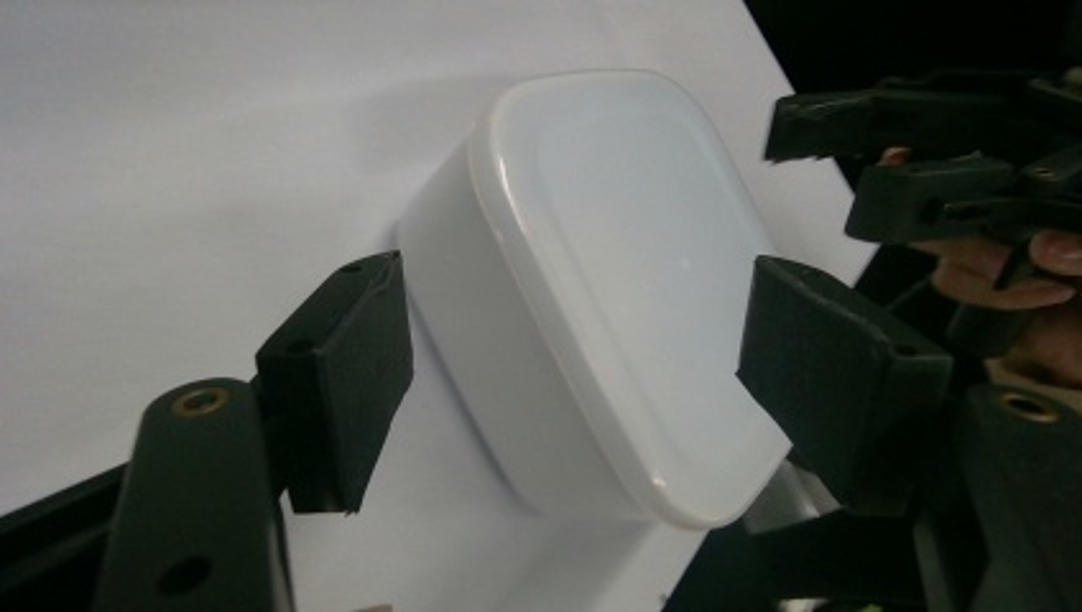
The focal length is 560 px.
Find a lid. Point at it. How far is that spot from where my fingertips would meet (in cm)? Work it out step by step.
Where the fingertips would meet: at (565, 282), depth ≈ 10.8 cm
Lid: at (618, 207), depth ≈ 14.8 cm
Forward = object depth − fingertip depth = 14.8 − 10.8 = 4.0 cm
Right of the fingertips ≈ 1.6 cm
Down from the fingertips ≈ -2.2 cm
Straight-line distance = √(forward² + right² + down²) = √(4.0² + 1.6² + (-2.2)²) = 4.8 cm
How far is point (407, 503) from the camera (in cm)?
15.2
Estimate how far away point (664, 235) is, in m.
0.158
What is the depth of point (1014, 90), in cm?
21.4
